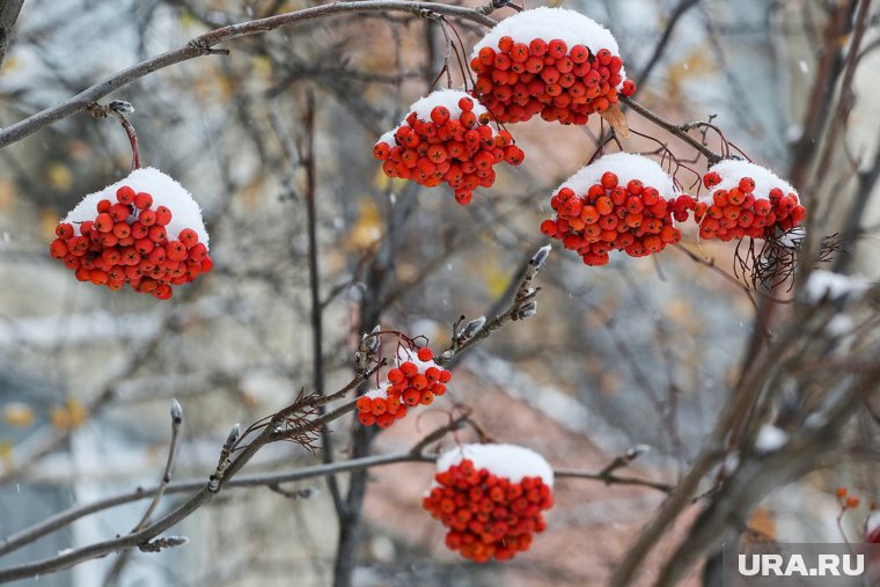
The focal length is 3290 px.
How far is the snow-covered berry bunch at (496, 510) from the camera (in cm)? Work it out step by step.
Opposite edges: (422, 502), (554, 502)
Physical size ≈ 9.1 cm
Size in the image = 554 − 422 = 132 px
Distance from the camera = focal length × physical size / size in the image = 3290 × 9.1 / 132 = 226.8 cm
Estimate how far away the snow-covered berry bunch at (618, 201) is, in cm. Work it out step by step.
Opposite edges: (550, 204), (695, 204)
Physical size ≈ 9.2 cm
Size in the image = 695 − 550 = 145 px
Distance from the camera = focal length × physical size / size in the image = 3290 × 9.2 / 145 = 208.7 cm
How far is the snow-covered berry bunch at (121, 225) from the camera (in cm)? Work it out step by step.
Opposite edges: (50, 244), (209, 244)
Physical size ≈ 10.0 cm
Size in the image = 209 − 50 = 159 px
Distance from the camera = focal length × physical size / size in the image = 3290 × 10.0 / 159 = 206.9 cm
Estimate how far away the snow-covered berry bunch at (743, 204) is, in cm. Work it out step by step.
Opposite edges: (694, 211), (806, 211)
Physical size ≈ 7.1 cm
Size in the image = 806 − 694 = 112 px
Distance from the camera = focal length × physical size / size in the image = 3290 × 7.1 / 112 = 208.6 cm
